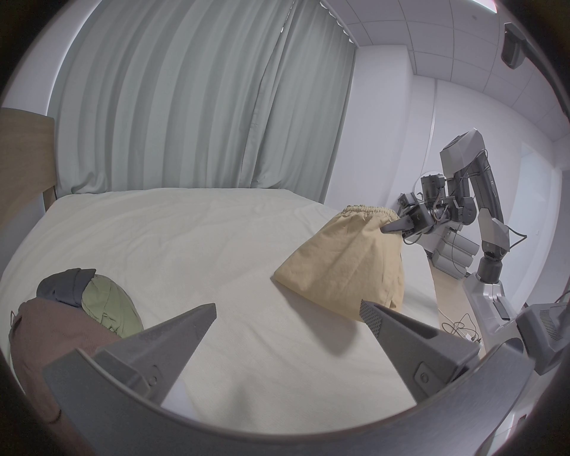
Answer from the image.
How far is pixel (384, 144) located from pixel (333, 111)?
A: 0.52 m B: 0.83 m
B
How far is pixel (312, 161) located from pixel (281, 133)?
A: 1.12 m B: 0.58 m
B
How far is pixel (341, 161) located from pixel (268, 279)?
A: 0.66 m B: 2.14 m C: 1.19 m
B
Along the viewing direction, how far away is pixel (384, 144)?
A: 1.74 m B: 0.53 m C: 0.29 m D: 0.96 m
A
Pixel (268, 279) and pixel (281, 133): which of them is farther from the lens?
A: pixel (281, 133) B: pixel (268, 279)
A
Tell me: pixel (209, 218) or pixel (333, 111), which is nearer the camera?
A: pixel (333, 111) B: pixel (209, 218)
B
